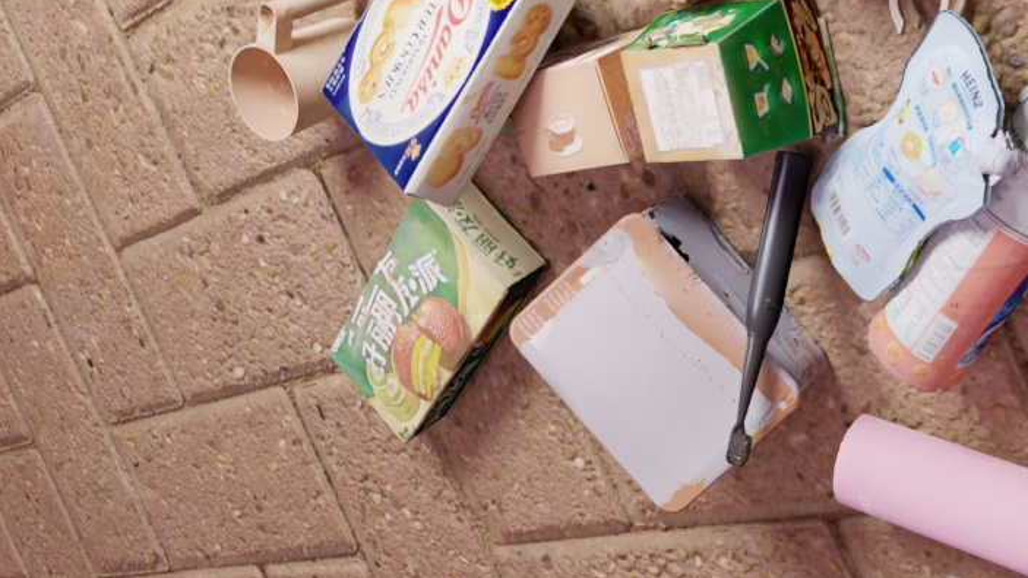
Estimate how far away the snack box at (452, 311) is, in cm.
117.2
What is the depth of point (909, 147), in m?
0.811
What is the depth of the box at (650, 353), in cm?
96.1
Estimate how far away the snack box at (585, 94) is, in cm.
96.7
